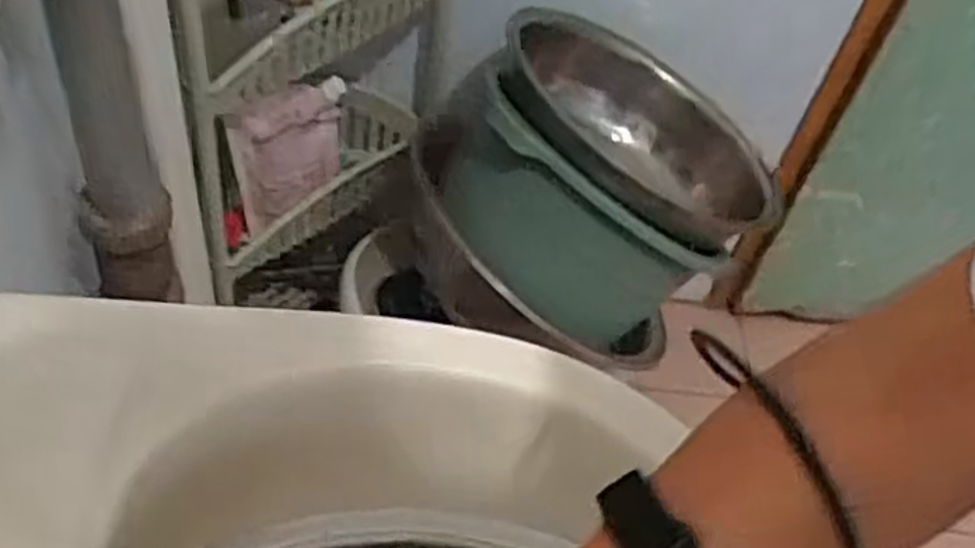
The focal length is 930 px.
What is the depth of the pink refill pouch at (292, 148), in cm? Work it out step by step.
Edges: (337, 78), (250, 237)
True size ≈ 23.3 cm
Apparent size = sqrt((337 - 250)^2 + (237 - 78)^2) = 181 px
Distance = focal length * true size / apparent size = 930 * 23.3 / 181 = 119.7 cm
